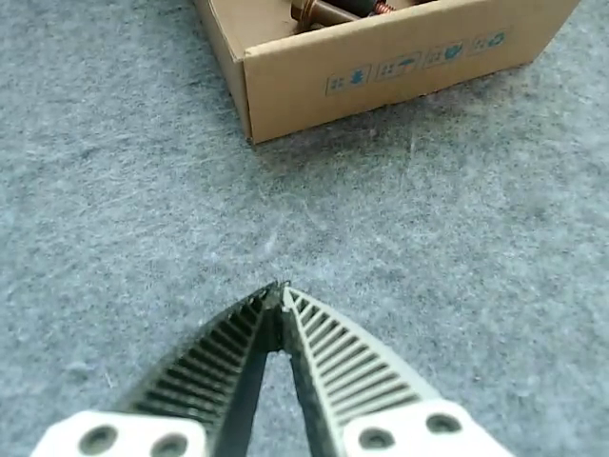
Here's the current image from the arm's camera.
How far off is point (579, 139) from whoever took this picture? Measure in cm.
Approximately 19.3 centimeters
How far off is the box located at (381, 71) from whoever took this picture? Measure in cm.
Approximately 17.5 centimeters
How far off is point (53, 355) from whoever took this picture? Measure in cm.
Approximately 15.7 centimeters
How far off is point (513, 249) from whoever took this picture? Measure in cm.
Approximately 17.5 centimeters
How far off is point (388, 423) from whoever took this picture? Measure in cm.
Approximately 7.4 centimeters
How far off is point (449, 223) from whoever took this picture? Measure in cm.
Approximately 17.9 centimeters
